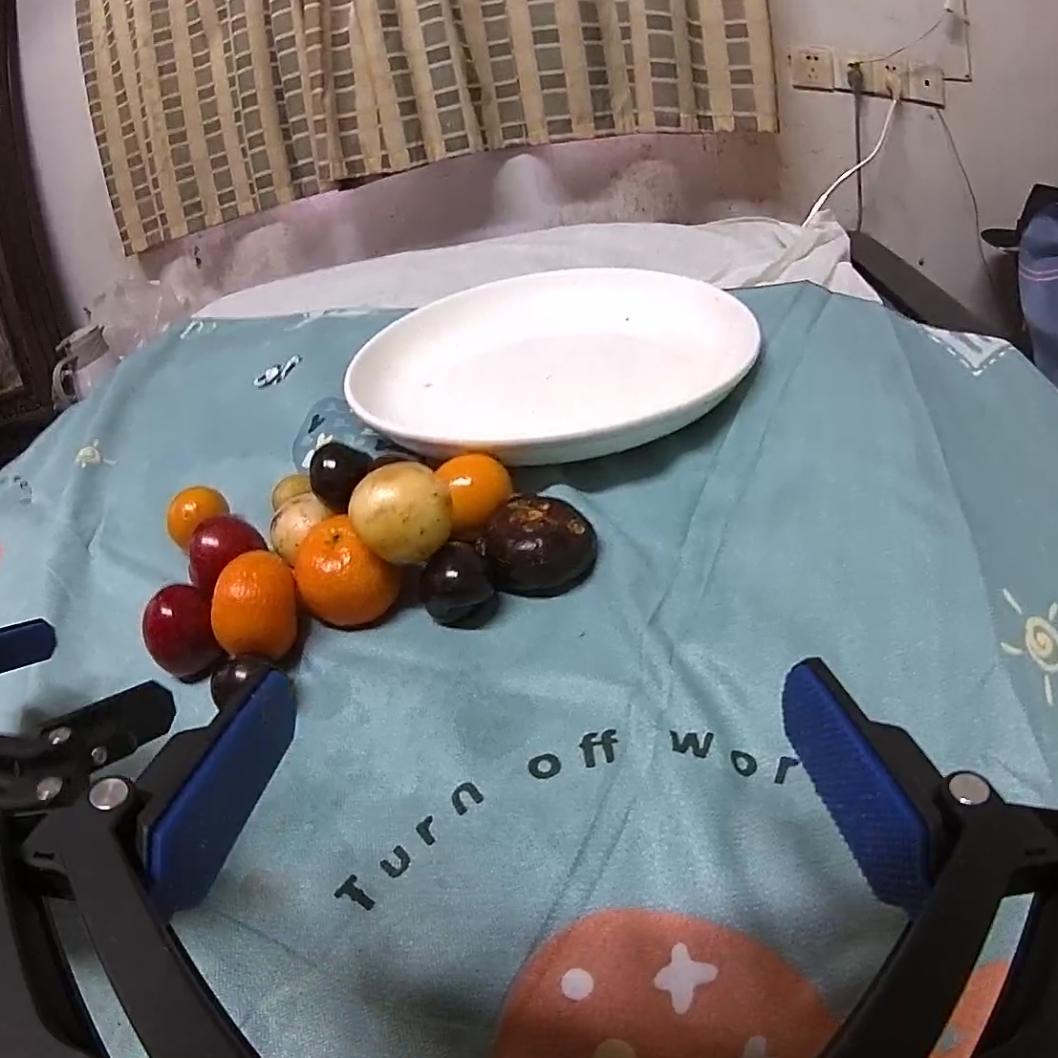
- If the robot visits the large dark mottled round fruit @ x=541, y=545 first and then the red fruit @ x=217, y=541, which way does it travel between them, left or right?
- left
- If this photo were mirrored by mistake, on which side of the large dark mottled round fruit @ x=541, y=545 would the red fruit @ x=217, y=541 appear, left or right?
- right
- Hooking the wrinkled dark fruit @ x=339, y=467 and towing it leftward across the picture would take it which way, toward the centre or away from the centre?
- away from the centre
